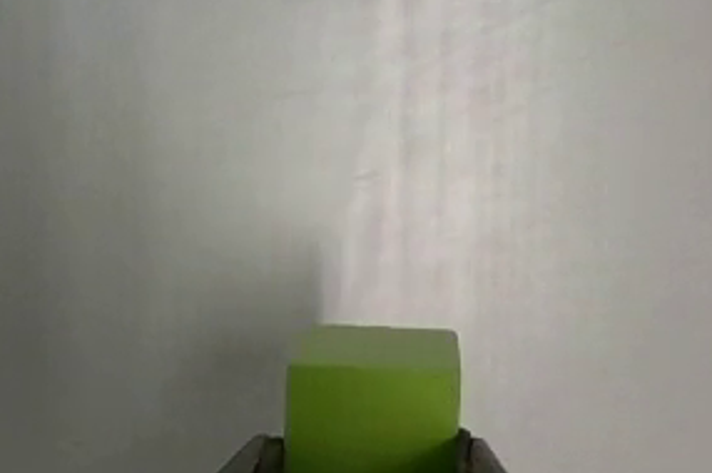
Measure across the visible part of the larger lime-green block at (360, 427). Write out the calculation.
Real size ≈ 2.4 cm
Edges: (288, 425), (460, 430)
Size in the image = √((460 − 288)² + (430 − 425)²) = 172 px
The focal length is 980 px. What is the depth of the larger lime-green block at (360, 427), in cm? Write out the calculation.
Depth = focal length × real size ÷ size in the image = 980 × 2.4 ÷ 172 = 13.7 cm
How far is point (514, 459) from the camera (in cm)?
23.0
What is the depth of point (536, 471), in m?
0.232
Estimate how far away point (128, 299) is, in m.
0.206
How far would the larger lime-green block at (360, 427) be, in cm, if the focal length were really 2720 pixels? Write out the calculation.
Depth = focal length × real size ÷ size in the image = 2720 × 2.4 ÷ 172 = 38.0 cm
